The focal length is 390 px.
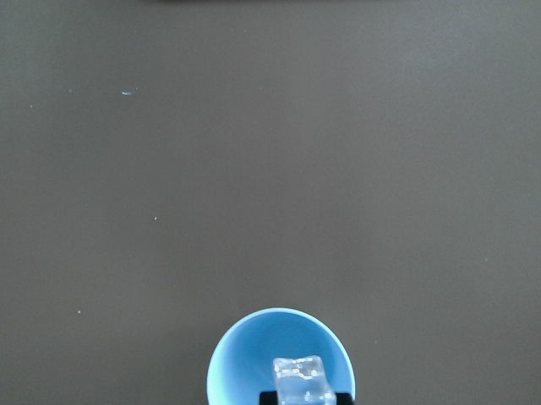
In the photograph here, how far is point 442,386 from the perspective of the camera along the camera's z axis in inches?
10.47

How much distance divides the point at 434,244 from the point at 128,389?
0.249 meters

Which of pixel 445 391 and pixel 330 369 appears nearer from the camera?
pixel 330 369

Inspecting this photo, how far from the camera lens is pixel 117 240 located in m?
0.310

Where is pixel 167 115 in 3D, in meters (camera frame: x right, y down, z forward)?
(-0.086, -0.072, 0.325)

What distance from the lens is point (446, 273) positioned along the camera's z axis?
279 mm

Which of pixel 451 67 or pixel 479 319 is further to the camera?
pixel 451 67

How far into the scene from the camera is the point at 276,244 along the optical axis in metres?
0.296

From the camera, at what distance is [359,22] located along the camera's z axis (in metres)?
0.320

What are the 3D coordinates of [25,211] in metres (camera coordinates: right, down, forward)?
(-0.204, 0.008, 0.324)

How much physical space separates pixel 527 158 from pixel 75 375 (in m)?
0.374

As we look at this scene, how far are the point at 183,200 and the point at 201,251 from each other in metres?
0.043

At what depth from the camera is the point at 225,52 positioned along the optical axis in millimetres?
329

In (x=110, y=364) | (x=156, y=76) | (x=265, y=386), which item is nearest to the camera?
(x=265, y=386)

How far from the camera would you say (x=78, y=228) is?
1.037 feet

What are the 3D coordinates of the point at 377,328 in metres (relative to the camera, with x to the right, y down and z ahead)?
(0.075, 0.091, 0.277)

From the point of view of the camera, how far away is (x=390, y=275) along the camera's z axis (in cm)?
28.3

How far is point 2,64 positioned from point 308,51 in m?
0.275

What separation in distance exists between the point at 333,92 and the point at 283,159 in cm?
6.8

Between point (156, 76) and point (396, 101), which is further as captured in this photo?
point (156, 76)

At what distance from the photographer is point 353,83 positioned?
0.311 meters

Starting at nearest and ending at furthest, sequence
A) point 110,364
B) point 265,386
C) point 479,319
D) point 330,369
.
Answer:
1. point 330,369
2. point 265,386
3. point 479,319
4. point 110,364

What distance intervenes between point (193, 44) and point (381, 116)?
0.169 metres
